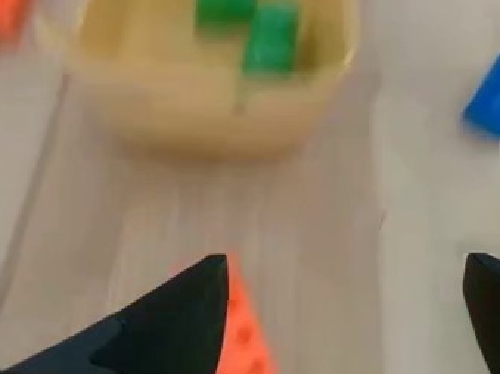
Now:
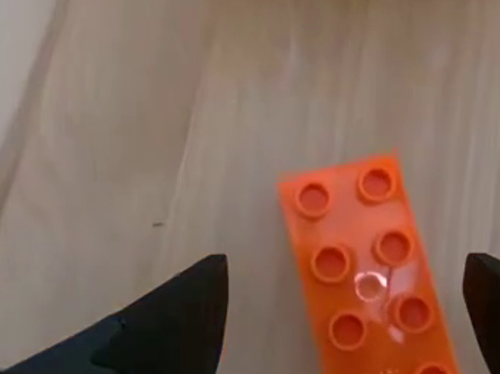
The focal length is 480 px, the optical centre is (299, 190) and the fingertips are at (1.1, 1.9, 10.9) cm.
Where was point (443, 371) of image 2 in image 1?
[261, 362]
